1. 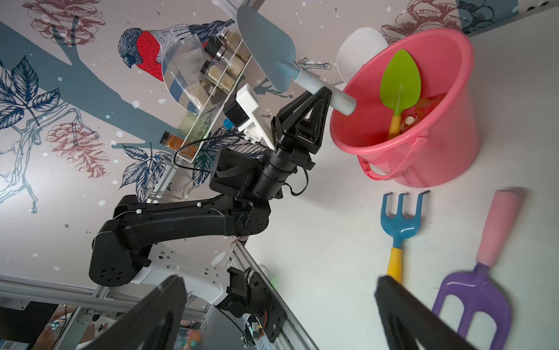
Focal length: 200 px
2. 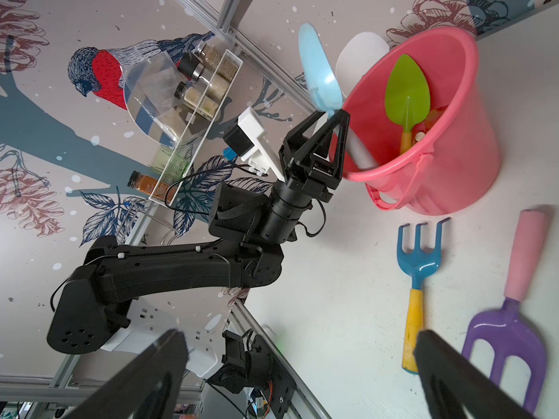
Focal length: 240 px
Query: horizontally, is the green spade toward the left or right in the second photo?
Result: right
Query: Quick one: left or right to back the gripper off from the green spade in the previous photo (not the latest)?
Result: left
